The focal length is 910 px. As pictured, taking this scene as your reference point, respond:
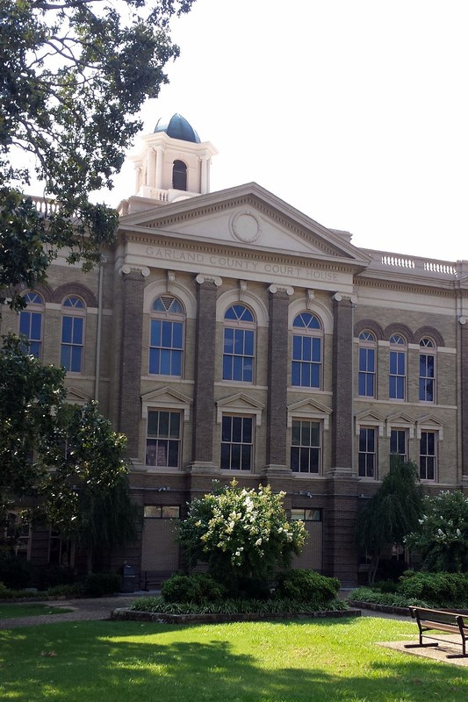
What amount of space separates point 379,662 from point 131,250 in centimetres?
2334

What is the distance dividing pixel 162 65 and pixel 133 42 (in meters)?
0.79

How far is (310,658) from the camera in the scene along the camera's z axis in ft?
53.6

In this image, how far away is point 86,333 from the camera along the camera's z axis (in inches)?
1430

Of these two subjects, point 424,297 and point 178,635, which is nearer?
point 178,635

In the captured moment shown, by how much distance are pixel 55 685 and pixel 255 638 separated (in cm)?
629

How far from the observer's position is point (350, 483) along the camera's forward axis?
38.3 meters

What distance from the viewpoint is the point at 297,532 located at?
2550 centimetres

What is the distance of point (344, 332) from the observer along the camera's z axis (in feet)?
129

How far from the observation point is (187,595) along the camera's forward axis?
77.6ft

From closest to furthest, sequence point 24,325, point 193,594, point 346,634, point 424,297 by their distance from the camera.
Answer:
point 346,634 < point 193,594 < point 24,325 < point 424,297

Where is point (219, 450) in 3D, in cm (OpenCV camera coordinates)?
(-60, 402, 3694)

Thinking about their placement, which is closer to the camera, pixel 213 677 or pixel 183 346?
pixel 213 677

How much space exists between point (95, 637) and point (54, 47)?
12.9 meters

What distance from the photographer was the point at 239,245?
37500 mm

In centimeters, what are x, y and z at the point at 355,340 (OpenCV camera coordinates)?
(539, -49, 4072)

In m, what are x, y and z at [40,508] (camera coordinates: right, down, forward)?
(-4.84, 3.95, 22.91)

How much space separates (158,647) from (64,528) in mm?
5724

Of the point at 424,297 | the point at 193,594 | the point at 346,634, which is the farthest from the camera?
the point at 424,297

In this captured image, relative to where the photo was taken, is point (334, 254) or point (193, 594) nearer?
point (193, 594)

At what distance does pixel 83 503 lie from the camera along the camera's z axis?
32.1 meters

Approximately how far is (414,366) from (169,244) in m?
12.8

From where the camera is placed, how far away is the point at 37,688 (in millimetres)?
13414
